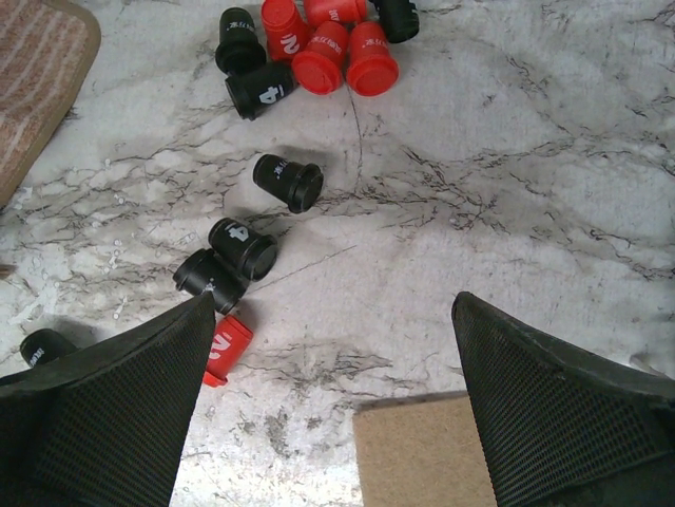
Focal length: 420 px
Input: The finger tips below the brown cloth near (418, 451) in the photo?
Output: No
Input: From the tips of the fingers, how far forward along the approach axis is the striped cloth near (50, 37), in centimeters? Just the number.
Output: 26.3
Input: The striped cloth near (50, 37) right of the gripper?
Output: No
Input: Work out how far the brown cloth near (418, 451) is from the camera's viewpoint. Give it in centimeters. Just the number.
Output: 27.4
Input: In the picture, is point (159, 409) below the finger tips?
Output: Yes
